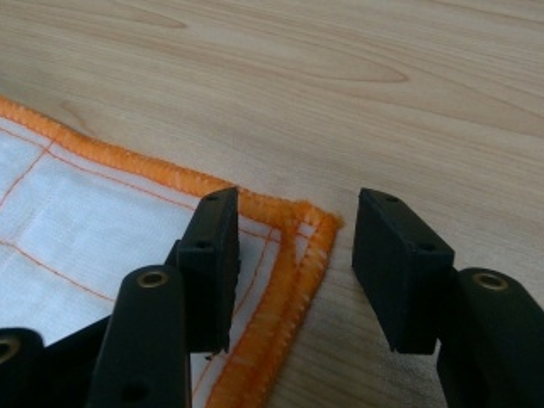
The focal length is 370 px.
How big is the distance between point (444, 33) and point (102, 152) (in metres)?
0.141

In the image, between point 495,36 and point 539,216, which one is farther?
point 495,36

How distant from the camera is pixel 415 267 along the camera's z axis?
67mm

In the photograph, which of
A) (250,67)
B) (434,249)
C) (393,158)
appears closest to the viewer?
(434,249)

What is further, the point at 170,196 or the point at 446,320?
the point at 170,196

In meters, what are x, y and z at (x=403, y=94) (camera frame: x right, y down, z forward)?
(0.049, -0.041, 0.139)

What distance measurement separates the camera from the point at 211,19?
16.5cm

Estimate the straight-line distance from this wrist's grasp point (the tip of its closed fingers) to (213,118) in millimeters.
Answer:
54

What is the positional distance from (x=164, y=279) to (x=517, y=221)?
0.105m

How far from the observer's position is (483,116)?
132 mm

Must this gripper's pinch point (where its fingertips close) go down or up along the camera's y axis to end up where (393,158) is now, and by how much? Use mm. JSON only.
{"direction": "up", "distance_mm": 22}

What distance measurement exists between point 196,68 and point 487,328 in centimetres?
13.7

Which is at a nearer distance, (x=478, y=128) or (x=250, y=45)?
(x=478, y=128)

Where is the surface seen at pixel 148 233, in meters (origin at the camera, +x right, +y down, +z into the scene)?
(-0.034, 0.008, 0.102)

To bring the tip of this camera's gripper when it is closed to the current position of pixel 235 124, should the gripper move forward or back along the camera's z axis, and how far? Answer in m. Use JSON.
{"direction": "forward", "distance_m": 0.024}

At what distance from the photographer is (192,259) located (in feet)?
0.225

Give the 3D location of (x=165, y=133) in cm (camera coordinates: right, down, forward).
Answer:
(-4.0, -2.6, 13.7)

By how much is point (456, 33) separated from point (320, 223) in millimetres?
104

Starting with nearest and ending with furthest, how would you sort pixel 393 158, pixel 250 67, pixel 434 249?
pixel 434 249
pixel 393 158
pixel 250 67

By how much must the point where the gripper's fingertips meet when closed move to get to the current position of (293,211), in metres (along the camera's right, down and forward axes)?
(0.001, -0.004, 0.003)

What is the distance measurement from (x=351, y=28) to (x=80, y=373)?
0.511ft

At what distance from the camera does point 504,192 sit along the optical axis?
0.118 m

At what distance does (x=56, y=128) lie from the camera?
4.90 inches

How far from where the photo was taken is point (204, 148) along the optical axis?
132 mm

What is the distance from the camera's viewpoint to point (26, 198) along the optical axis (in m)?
0.108

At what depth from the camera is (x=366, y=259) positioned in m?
0.087

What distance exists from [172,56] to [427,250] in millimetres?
133
